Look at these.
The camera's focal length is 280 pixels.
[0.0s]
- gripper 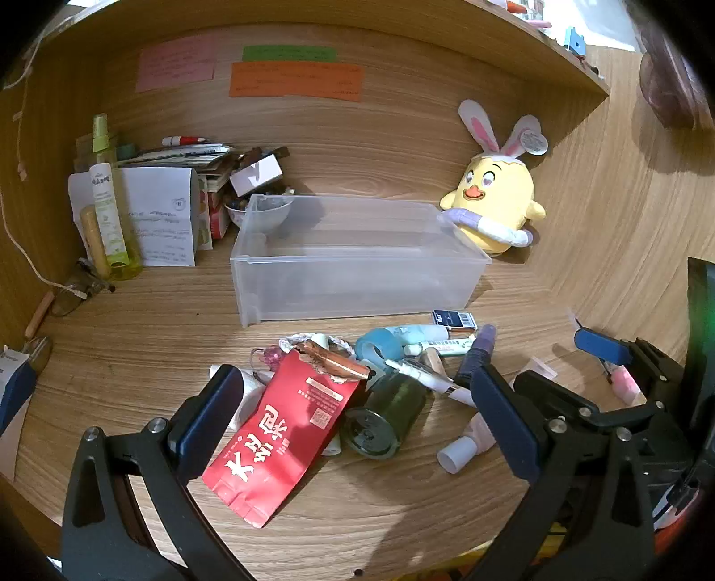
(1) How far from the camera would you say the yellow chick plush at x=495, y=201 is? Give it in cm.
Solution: 37.3
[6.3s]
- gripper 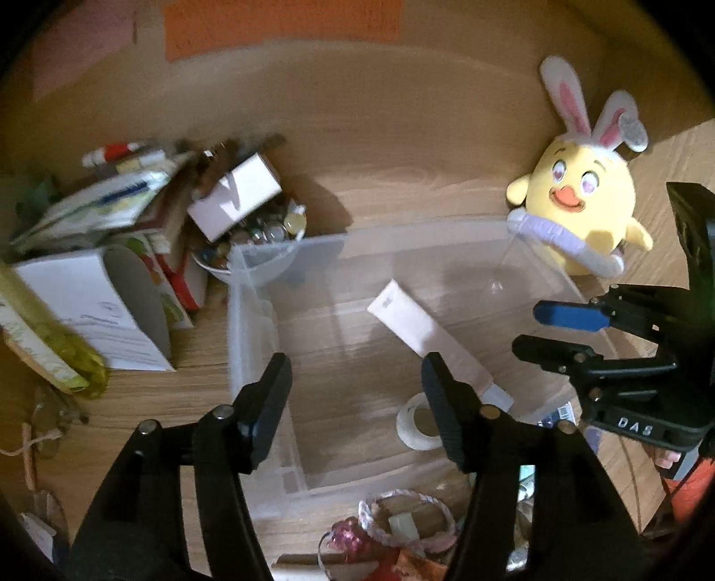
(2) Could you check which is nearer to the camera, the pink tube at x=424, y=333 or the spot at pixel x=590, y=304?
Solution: spot at pixel x=590, y=304
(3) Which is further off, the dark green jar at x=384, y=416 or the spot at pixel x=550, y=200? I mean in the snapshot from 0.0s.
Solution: spot at pixel x=550, y=200
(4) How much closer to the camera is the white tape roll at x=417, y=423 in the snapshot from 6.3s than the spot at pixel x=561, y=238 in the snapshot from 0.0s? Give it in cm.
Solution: 20.3
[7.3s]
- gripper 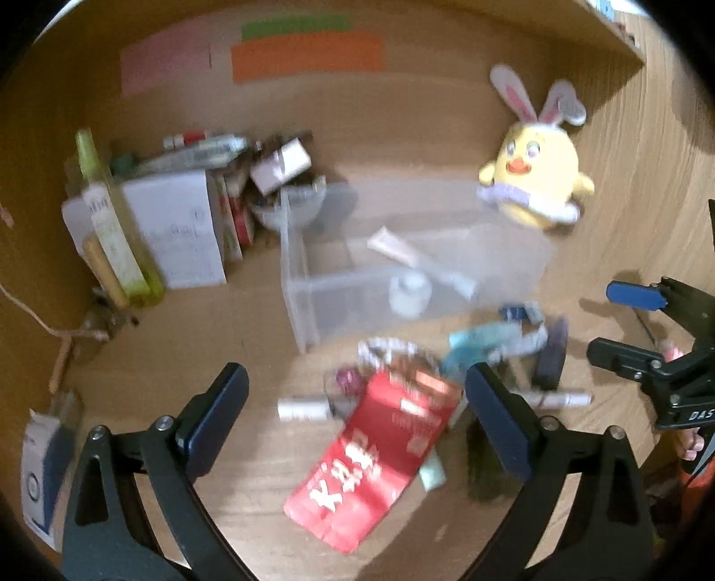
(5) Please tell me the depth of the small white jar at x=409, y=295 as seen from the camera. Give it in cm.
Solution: 21.5
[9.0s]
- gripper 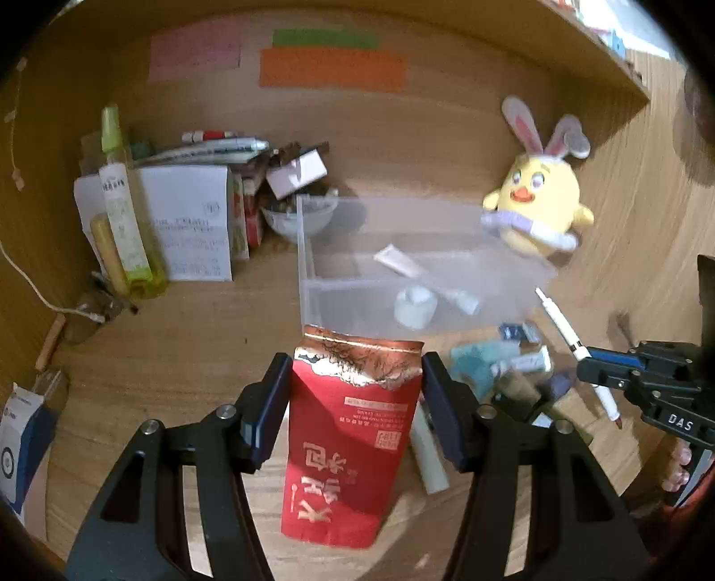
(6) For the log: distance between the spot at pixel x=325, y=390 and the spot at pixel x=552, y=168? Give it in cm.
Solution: 44.5
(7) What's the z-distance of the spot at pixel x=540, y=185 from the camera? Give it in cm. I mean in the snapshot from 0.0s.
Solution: 39.2
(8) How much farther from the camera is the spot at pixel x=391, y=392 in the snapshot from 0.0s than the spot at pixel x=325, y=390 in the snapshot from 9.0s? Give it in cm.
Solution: 5.9
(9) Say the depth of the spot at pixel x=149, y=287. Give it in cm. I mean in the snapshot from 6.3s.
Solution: 16.4
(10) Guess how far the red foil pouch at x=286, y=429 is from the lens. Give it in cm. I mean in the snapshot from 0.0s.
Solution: 15.4
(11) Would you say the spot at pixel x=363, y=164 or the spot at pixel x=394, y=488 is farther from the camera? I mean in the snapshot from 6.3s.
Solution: spot at pixel x=363, y=164
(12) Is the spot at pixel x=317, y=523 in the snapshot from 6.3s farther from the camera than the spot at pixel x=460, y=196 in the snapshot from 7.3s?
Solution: no
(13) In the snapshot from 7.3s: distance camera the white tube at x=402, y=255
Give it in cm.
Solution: 30.9
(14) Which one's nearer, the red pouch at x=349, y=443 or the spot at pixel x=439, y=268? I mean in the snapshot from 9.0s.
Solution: red pouch at x=349, y=443
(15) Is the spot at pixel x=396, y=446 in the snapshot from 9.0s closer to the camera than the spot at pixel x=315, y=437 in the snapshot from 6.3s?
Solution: yes
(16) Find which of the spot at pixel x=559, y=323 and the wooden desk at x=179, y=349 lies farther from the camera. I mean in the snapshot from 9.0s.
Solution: wooden desk at x=179, y=349
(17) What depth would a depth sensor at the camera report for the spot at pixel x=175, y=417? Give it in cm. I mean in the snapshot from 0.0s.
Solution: 6.7
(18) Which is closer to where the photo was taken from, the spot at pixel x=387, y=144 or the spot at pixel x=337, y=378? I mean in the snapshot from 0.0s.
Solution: spot at pixel x=337, y=378
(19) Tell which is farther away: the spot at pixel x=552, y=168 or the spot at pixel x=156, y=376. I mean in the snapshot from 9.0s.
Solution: spot at pixel x=552, y=168
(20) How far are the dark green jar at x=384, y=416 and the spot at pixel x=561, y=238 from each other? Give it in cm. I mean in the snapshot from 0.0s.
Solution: 42.2
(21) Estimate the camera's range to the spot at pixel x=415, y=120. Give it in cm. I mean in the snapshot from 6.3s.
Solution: 24.2
